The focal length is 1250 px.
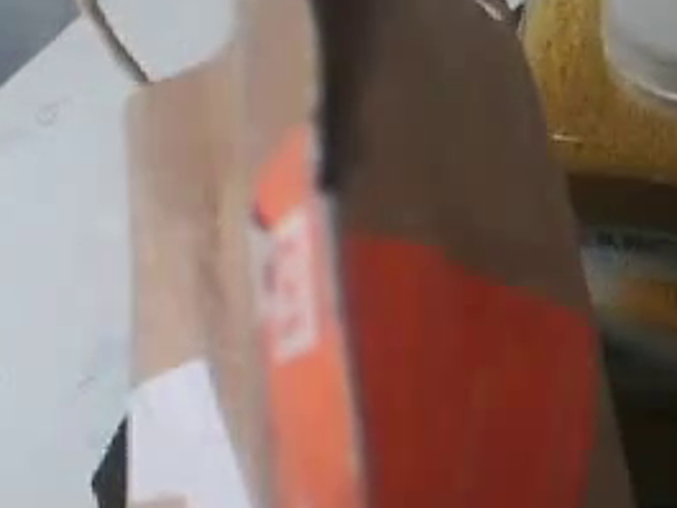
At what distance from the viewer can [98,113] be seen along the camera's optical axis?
659mm

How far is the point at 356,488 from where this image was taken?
3.44 inches

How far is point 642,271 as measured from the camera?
0.918 feet

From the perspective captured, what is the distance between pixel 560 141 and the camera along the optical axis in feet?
0.831

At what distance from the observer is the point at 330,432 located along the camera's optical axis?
88 mm

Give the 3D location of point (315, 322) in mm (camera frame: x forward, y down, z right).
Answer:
(90, 5, -2)

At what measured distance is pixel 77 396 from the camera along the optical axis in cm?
57.8

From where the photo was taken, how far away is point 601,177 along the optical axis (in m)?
0.252

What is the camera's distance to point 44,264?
2.029 feet

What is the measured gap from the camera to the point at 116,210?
2.053ft
